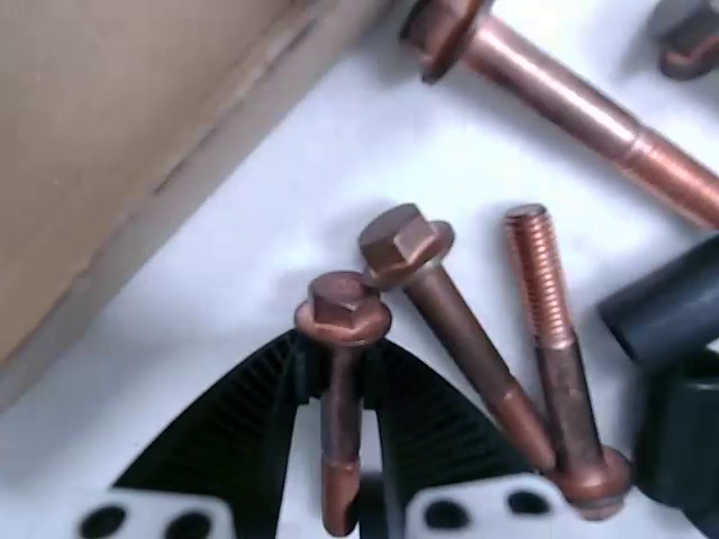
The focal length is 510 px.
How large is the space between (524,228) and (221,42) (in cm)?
6.8

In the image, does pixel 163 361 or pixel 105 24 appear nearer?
pixel 105 24

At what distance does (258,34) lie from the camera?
0.094 metres

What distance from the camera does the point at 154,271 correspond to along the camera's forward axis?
114mm

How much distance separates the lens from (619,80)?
9.6cm

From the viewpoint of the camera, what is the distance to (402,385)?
104mm

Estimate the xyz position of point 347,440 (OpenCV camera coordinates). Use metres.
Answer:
(-0.003, 0.039, 0.116)

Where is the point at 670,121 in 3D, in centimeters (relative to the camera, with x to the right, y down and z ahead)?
(6.0, -2.8, 9.8)

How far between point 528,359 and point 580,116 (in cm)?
5.5

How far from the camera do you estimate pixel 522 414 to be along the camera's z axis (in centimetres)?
11.5

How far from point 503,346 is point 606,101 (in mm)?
56

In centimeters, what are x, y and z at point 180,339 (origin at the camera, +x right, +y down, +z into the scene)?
(-4.2, 1.7, 12.0)

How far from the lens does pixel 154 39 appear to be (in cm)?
9.6

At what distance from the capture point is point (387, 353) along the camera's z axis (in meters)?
0.113

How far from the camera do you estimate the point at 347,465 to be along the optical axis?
0.118 metres

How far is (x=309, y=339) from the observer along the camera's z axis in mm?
109

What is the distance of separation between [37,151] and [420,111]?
7.8 cm

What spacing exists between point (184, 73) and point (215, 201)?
2.5 centimetres

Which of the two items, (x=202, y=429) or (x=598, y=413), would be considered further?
(x=598, y=413)

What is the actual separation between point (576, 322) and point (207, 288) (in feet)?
0.275
